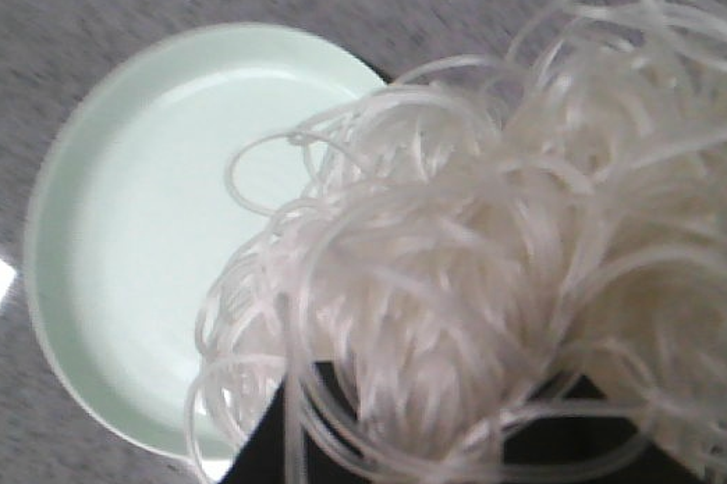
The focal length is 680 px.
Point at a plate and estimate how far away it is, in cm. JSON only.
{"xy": [137, 224], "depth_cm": 30.9}
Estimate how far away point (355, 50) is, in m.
0.320
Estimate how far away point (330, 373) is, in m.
0.099
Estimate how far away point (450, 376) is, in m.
0.095
